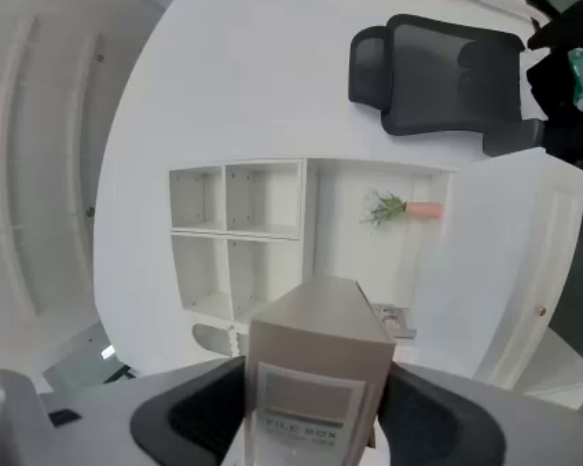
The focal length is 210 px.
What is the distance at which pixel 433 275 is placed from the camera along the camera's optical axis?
0.624 m

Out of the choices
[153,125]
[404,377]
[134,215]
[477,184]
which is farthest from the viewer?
[134,215]

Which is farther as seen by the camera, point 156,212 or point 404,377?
point 156,212

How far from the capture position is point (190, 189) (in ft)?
3.148

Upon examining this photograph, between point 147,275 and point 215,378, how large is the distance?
1.617 metres

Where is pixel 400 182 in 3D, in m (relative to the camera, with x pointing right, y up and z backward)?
(0.451, 0.226, -0.799)

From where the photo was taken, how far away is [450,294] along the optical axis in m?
0.484

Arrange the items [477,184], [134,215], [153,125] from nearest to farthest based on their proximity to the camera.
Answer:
1. [477,184]
2. [153,125]
3. [134,215]

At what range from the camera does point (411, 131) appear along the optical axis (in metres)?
0.687

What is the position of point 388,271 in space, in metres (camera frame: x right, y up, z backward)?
(0.440, -0.169, -0.865)

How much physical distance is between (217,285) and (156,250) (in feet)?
1.677

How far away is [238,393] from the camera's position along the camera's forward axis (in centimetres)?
7.5

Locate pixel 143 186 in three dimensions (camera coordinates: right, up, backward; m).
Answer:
(-0.935, 0.315, -1.202)

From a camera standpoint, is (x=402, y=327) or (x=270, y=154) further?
(x=270, y=154)

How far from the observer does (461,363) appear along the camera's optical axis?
34.0 centimetres

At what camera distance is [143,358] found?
63.52 inches

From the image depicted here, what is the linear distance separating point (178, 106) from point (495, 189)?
4.702 ft

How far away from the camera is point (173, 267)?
2.965 ft

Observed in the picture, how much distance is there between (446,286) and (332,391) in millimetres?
657

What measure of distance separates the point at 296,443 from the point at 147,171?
4.929 feet

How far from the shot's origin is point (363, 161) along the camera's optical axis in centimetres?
64.7

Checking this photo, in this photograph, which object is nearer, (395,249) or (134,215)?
(395,249)

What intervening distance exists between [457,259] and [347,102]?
74.2 cm
